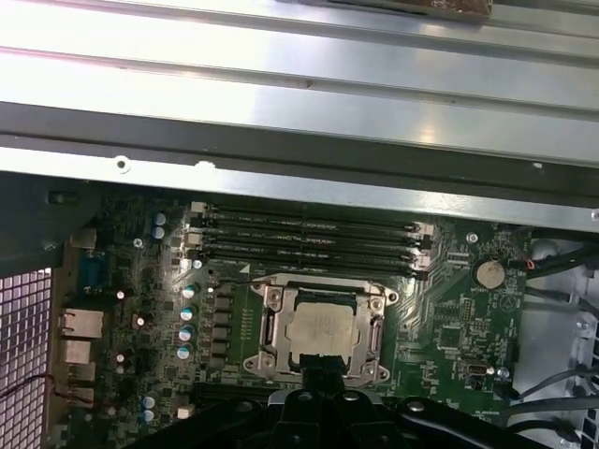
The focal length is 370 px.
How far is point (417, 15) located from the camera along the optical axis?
277mm

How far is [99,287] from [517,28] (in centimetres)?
36.0

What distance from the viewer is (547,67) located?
281 millimetres

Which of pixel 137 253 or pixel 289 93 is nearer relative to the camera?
pixel 137 253

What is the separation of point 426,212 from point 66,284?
22.1 centimetres

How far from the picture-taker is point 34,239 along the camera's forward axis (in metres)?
0.167

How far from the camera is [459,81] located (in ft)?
0.923

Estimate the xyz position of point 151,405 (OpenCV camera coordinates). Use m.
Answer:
(-0.101, 0.120, 0.250)

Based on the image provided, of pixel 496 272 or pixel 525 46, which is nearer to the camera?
pixel 496 272

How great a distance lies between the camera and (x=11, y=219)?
14.3 cm

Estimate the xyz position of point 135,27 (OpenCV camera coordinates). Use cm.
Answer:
(-11.9, -14.7, 26.6)

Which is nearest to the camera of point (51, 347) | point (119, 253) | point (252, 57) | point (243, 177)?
point (243, 177)

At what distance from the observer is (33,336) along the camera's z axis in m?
0.202

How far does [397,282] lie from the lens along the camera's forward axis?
261mm

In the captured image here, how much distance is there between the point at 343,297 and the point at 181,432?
173mm

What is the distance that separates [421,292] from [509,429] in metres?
0.129

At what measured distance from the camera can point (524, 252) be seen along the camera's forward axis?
0.867 ft
